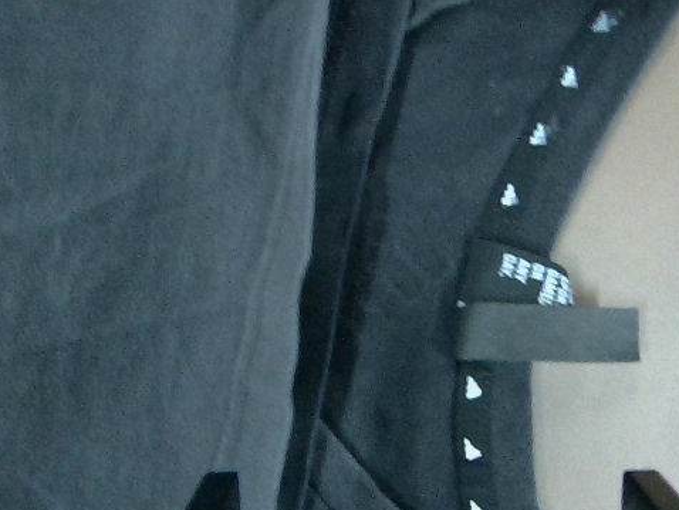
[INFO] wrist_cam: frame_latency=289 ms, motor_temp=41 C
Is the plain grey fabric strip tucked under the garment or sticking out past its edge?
The grey strip is sticking out past the garment's edge.
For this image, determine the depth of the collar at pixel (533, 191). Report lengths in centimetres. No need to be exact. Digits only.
22
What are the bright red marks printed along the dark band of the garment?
The marks along the band are white, not red.
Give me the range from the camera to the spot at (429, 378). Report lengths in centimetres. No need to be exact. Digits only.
22
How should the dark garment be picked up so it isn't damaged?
Grip the fabric gently, without pulling the tags.
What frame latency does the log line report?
289 ms
